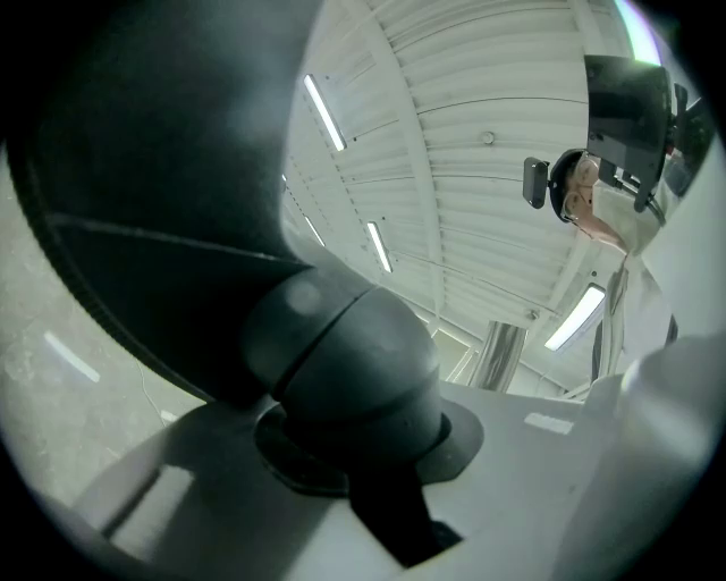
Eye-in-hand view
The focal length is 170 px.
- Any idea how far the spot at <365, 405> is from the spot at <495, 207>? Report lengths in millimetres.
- Roughly 2113 millimetres.
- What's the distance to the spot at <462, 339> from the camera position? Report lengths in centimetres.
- It's about 305.3 centimetres away.
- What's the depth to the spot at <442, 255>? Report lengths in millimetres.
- It's roughly 2449 millimetres from the lens.
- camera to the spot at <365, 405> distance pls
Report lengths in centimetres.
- I'd say 8.1 centimetres.
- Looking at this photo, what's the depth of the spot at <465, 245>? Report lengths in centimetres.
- Roughly 202.6 centimetres.
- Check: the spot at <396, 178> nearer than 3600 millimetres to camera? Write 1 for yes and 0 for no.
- 1
